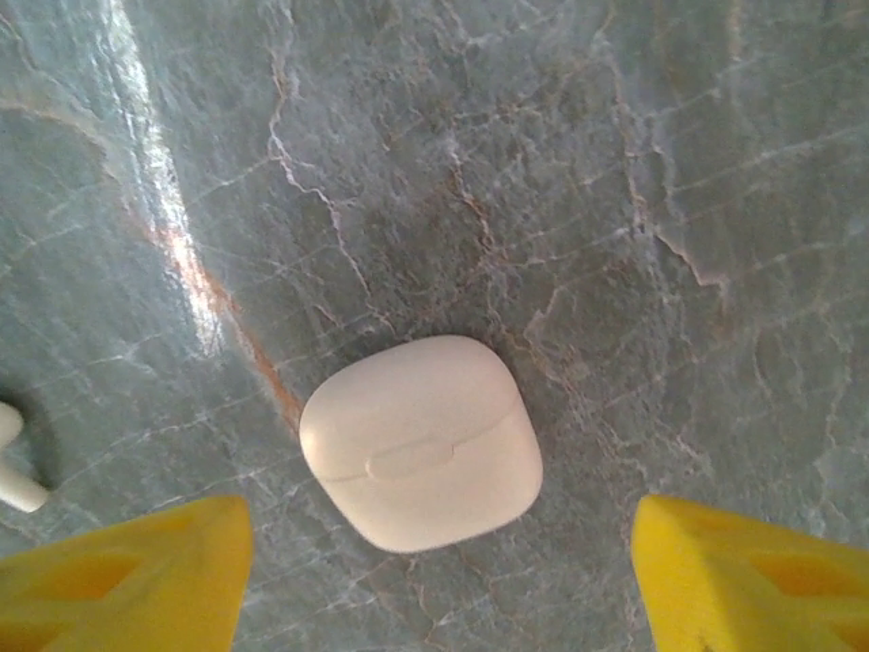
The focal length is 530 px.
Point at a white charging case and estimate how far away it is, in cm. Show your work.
Pixel: (421, 447)
Opposite edges: (321, 482), (524, 409)
Size in pixels = sqrt((524 - 321)^2 + (482 - 409)^2) = 216 px
Physical size: about 4.3 cm
Depth = focal length * physical size / size in pixels = 530 * 4.3 / 216 = 10.6 cm
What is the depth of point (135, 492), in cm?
13.1
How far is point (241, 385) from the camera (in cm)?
11.8
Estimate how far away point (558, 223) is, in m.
0.103
